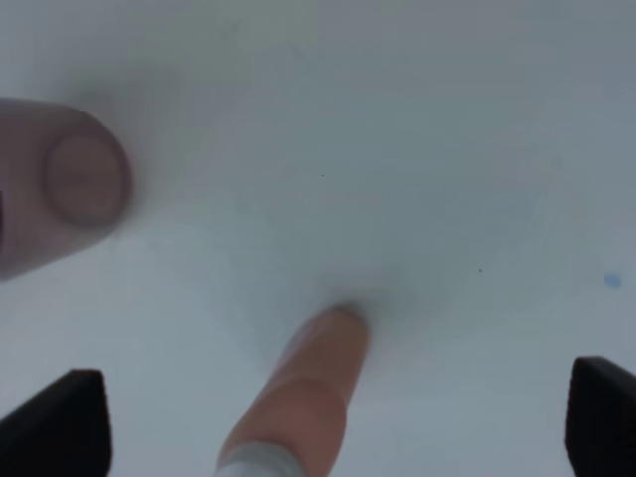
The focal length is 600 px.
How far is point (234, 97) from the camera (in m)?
0.270
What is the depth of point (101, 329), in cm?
29.4
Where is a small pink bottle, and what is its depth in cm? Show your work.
Pixel: (72, 214)
Edges: (65, 107), (65, 254)
Size in pixels = 254 − 107 = 147 px
True size ≈ 6.3 cm
Distance = focal length × true size / size in pixels = 600 × 6.3 / 147 = 25.7 cm
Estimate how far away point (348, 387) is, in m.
0.230
